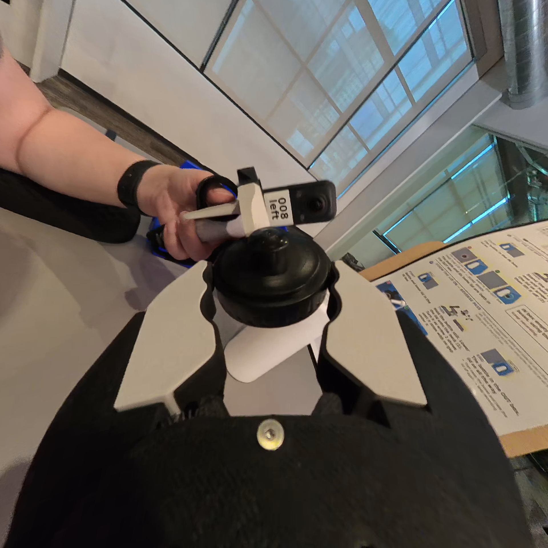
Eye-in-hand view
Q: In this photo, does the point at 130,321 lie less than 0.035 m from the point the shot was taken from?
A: No.
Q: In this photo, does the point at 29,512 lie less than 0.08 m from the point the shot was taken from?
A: Yes.
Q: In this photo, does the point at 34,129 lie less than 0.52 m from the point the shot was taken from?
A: Yes.
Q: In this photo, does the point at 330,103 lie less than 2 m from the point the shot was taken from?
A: No.
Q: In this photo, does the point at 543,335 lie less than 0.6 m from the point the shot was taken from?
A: Yes.
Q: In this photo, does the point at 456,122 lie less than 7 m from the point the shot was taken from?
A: Yes.
